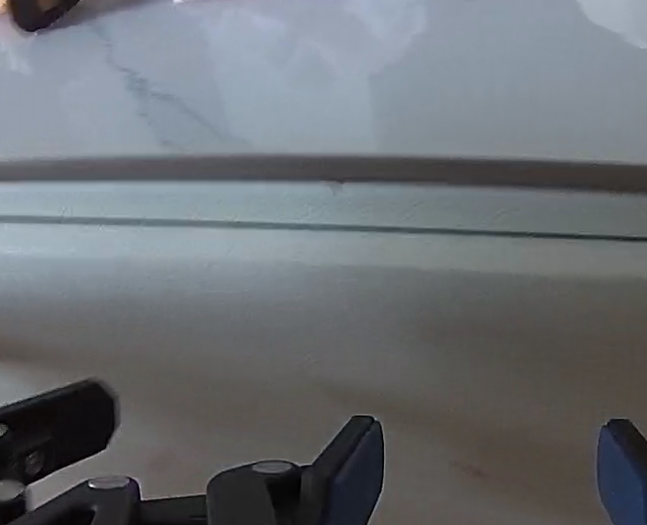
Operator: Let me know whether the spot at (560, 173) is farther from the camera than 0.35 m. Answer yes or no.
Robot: no
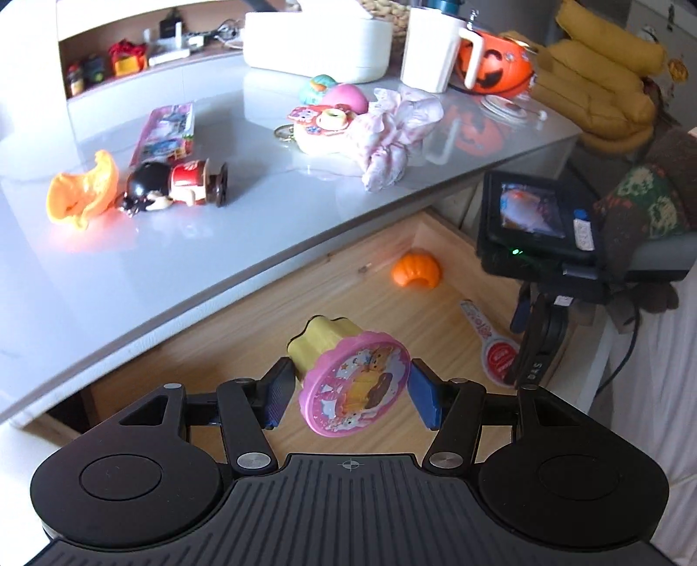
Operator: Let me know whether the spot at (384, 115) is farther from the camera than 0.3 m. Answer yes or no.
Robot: no
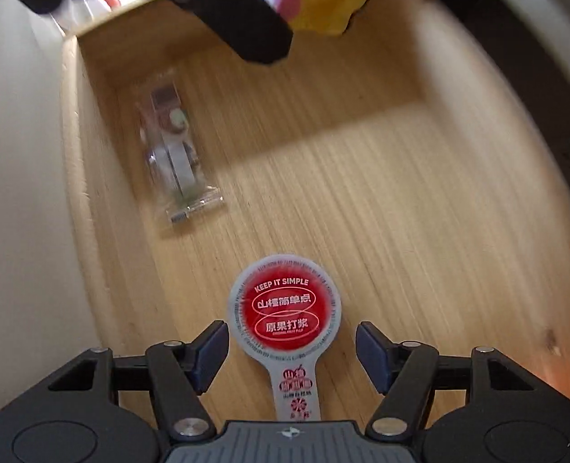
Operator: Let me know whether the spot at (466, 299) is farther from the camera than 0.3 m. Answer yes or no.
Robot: no
